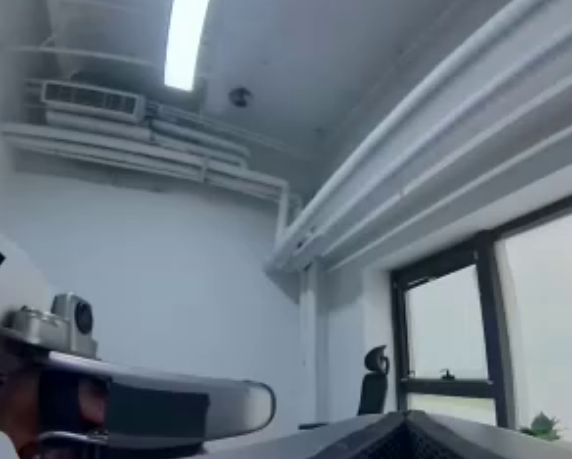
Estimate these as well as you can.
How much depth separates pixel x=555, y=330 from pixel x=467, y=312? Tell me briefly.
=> Subtracting the depth of pixel x=555, y=330 from that of pixel x=467, y=312 gives 0.55 m.
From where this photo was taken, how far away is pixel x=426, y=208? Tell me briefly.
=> In this image, the depth of pixel x=426, y=208 is roughly 1.59 m.
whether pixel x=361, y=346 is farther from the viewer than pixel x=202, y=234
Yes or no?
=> No
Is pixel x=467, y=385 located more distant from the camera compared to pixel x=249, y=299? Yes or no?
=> No
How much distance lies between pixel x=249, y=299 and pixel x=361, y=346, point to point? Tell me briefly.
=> From pixel x=249, y=299 to pixel x=361, y=346 it is 1.27 m.
